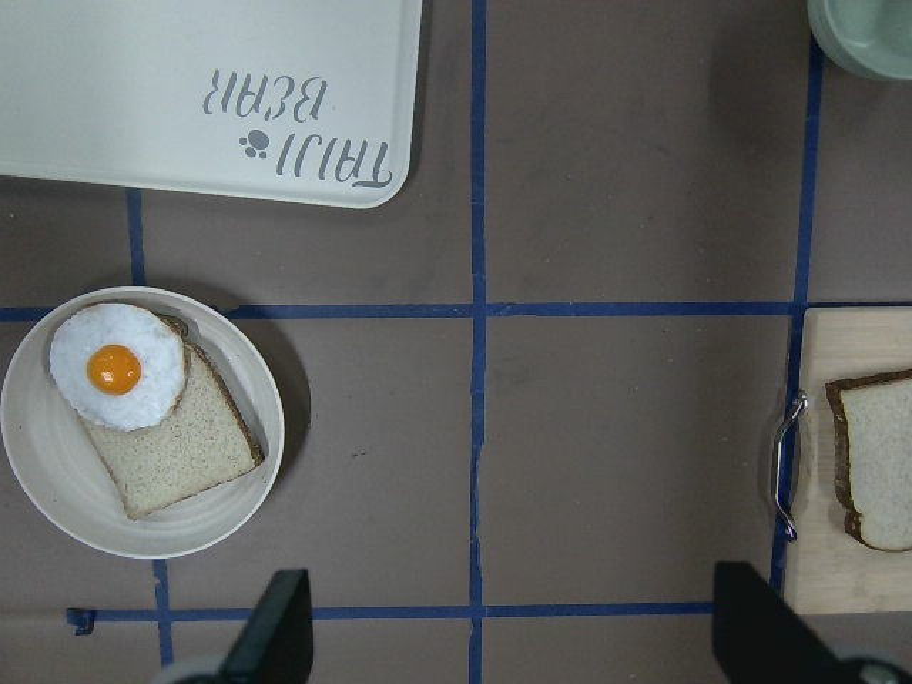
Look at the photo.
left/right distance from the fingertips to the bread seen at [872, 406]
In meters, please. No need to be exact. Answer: About 0.29 meters to the right, I think.
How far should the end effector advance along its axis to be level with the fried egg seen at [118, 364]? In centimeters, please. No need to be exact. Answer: 29 centimeters ahead.
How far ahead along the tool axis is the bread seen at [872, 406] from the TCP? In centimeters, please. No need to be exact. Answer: The bread seen at [872, 406] is 32 centimeters ahead.
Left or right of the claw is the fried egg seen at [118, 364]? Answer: That's left.
